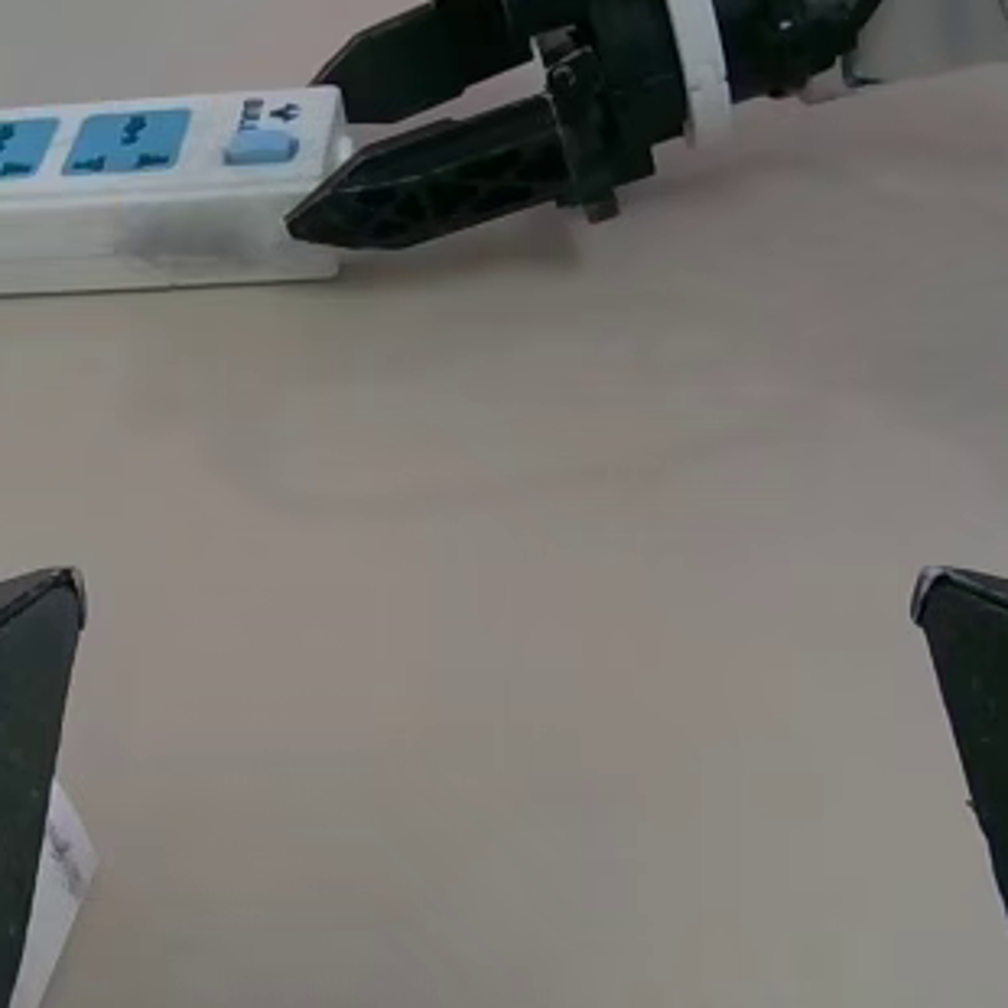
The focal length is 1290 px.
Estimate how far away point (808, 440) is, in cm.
30.1
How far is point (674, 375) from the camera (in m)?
0.321
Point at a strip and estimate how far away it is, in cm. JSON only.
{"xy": [34, 196], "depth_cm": 35.3}
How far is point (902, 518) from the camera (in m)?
0.283
